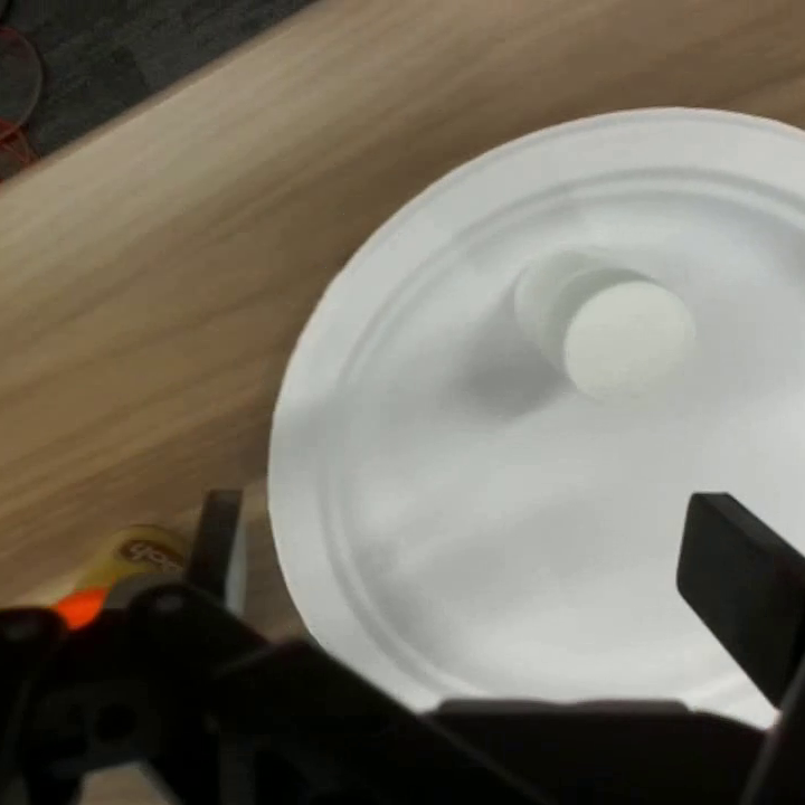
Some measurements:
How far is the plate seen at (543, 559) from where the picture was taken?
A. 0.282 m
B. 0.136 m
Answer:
A
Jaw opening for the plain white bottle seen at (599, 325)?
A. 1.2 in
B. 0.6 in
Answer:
A
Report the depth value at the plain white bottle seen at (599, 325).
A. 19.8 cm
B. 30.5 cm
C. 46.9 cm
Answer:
A
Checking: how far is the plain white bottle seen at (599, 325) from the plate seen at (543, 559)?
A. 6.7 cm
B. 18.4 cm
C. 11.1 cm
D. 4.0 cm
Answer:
C
